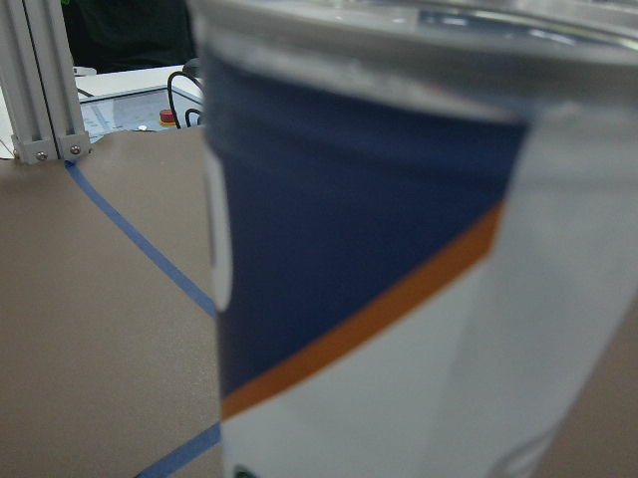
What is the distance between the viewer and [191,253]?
37.1 centimetres

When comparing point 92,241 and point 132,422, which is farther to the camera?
point 92,241

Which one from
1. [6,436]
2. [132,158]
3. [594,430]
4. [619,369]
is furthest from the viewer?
[132,158]

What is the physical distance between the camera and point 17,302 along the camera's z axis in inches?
12.15

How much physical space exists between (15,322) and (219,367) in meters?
0.139

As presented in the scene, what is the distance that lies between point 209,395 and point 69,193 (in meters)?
0.278

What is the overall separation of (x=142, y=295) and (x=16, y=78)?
10.51 inches

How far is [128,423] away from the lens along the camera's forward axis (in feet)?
0.790

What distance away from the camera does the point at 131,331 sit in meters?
0.295

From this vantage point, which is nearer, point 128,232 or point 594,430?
point 594,430

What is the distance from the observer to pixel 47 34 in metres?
0.428

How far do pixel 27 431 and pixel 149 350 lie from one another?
73 millimetres

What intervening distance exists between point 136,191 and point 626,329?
430mm

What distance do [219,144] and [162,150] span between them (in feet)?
1.118

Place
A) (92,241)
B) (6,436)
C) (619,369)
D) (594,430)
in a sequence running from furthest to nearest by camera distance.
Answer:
(92,241)
(619,369)
(594,430)
(6,436)

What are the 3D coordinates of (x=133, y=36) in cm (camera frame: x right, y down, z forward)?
(-54.2, -59.8, 134.7)

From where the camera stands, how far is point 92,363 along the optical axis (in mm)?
271

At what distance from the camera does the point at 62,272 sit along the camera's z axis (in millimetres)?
338

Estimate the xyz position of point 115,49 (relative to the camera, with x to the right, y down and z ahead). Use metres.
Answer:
(-0.587, -0.553, 1.330)

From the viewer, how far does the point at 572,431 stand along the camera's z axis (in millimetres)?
257

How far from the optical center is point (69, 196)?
42.8cm

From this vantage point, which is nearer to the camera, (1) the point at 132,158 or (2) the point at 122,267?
(2) the point at 122,267

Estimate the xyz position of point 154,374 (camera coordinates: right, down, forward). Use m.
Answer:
(-0.096, 0.078, 0.268)
